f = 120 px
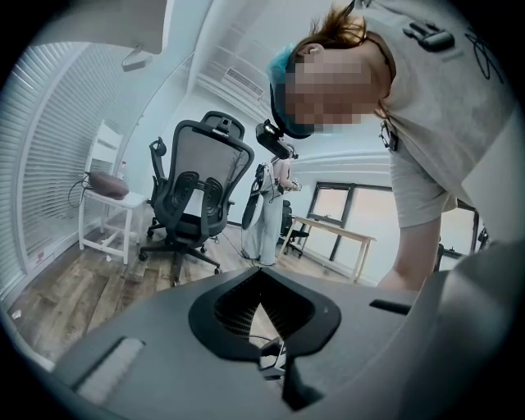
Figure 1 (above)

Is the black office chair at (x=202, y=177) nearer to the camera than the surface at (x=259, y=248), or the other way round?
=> the black office chair at (x=202, y=177)
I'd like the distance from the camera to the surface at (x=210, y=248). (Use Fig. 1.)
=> roughly 4.7 feet
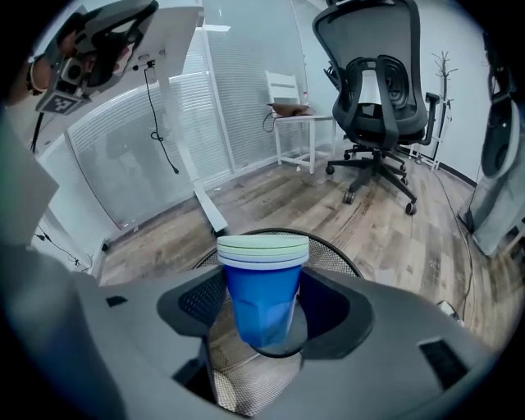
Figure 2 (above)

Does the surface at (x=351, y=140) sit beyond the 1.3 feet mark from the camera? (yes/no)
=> yes
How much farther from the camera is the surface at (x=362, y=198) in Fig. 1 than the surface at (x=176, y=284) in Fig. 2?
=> 7.1 feet
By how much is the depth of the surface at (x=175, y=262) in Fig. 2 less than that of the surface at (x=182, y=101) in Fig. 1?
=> 4.7 feet
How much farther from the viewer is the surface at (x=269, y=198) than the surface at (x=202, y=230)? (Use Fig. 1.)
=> roughly 2.3 feet
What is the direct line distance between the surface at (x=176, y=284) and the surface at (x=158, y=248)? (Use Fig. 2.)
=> roughly 2.3 feet
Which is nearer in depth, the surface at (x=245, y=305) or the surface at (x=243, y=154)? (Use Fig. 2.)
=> the surface at (x=245, y=305)
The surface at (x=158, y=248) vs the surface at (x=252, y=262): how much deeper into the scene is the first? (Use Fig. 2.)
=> roughly 1.5 feet
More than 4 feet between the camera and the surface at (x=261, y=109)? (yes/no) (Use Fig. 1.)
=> yes
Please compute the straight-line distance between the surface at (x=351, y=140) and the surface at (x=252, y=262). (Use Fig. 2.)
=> roughly 2.5 feet
